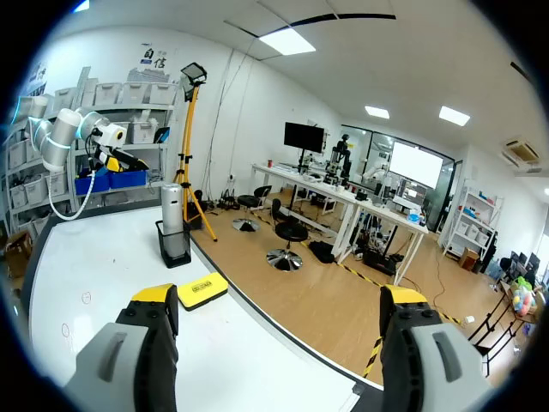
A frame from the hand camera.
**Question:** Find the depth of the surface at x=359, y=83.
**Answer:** 252.7 cm or so.

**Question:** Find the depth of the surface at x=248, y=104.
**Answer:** 264.5 cm or so.

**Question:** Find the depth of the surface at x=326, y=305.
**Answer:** 130.9 cm or so.

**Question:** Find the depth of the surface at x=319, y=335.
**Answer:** 102.3 cm or so.

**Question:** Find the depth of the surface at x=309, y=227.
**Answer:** 273.1 cm or so.

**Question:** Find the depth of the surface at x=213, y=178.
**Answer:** 269.3 cm or so.

